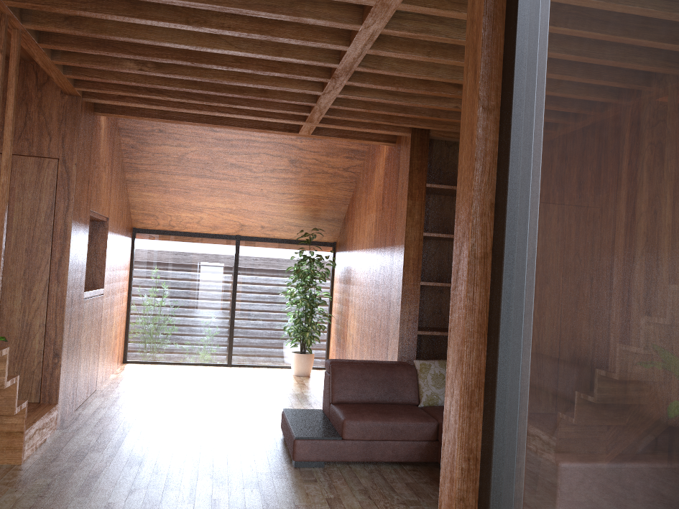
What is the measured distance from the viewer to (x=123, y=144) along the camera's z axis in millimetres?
6190

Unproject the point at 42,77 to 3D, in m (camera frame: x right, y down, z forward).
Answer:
(-2.03, -1.21, 4.39)

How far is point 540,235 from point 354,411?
2.99 m

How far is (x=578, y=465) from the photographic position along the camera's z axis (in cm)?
109

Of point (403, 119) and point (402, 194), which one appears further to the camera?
point (402, 194)

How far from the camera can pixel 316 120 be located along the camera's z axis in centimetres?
468

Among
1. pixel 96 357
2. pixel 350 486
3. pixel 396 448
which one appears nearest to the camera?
pixel 350 486

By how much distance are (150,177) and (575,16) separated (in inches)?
234

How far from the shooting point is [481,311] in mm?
1423

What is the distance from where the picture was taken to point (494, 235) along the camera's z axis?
4.66ft

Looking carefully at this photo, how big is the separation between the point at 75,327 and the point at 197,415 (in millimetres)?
1143

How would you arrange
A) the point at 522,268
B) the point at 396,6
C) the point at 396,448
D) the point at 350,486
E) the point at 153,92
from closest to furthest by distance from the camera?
the point at 522,268 → the point at 396,6 → the point at 350,486 → the point at 396,448 → the point at 153,92

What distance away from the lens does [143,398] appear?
5540mm

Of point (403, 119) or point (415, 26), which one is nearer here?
point (415, 26)

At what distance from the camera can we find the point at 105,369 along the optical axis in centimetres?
620

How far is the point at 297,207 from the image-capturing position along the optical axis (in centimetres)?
716

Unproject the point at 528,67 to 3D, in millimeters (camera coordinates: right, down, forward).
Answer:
(410, -407, 1376)

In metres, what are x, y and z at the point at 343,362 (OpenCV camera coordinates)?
(0.03, 0.77, 4.53)

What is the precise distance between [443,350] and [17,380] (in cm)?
322

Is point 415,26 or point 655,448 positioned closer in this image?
point 655,448

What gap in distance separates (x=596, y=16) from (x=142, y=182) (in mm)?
6109

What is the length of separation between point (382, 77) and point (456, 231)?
2.42 metres

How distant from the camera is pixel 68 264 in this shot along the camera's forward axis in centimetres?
440
